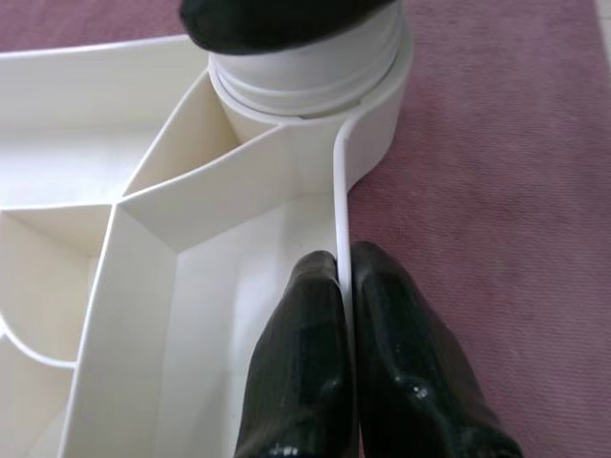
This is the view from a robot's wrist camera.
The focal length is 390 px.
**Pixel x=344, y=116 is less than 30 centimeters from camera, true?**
Yes.

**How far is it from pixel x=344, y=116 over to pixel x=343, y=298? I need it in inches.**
2.3

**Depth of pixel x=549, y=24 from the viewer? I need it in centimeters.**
16.1

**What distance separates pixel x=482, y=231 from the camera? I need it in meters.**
0.127

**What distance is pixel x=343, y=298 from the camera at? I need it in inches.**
3.0

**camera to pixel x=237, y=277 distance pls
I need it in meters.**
0.143

